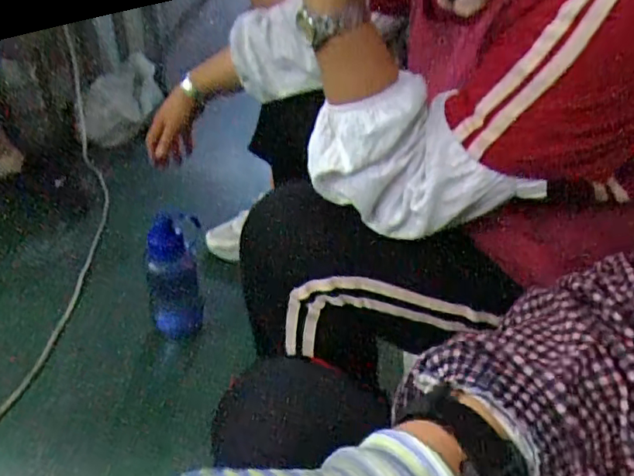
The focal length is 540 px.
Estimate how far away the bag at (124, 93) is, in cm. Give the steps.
Opposite edges: (86, 136), (159, 86)
Actual size ≈ 26.0 cm
Size in pixels = √((159 - 86)² + (136 - 86)²) = 88 px
Depth = focal length · actual size / size in pixels = 540 · 26.0 / 88 = 159.5 cm
